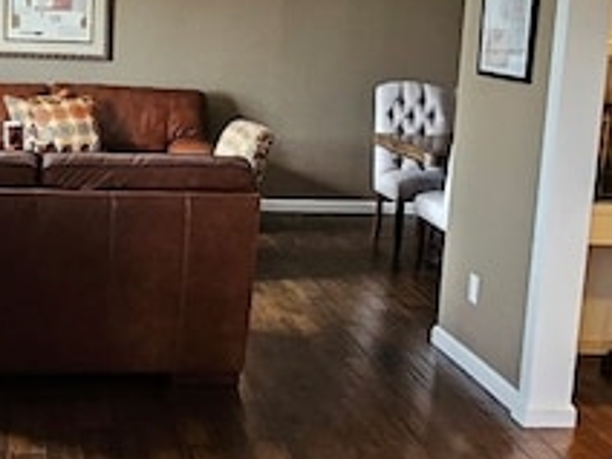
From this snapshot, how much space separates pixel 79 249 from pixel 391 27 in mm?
4594

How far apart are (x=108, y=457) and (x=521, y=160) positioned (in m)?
1.90

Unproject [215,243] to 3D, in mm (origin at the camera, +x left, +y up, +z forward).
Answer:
(345, -54, 4061)

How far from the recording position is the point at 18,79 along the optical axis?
742 cm

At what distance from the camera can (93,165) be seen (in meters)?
3.93

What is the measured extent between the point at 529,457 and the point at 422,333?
1449 millimetres

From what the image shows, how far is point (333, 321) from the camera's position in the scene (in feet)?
17.5

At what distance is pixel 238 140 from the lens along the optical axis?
675cm

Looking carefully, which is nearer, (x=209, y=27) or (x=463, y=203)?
(x=463, y=203)

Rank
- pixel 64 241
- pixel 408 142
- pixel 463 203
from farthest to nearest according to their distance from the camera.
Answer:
1. pixel 408 142
2. pixel 463 203
3. pixel 64 241

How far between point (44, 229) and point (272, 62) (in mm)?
4205

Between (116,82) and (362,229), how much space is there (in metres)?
2.01

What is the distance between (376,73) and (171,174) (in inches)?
168

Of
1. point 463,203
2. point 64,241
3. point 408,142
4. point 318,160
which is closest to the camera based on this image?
point 64,241

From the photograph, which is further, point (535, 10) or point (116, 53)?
point (116, 53)

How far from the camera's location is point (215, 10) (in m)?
7.66

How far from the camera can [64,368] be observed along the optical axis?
4051 mm

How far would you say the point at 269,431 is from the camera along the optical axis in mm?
3895

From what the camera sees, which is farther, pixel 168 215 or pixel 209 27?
pixel 209 27

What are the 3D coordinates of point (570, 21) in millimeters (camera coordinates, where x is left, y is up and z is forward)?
(-889, 714, 3876)

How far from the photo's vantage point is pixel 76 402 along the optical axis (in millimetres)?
4003

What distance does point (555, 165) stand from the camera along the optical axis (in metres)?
3.98

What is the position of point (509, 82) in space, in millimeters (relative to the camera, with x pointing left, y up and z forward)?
(-773, 573, 4359)
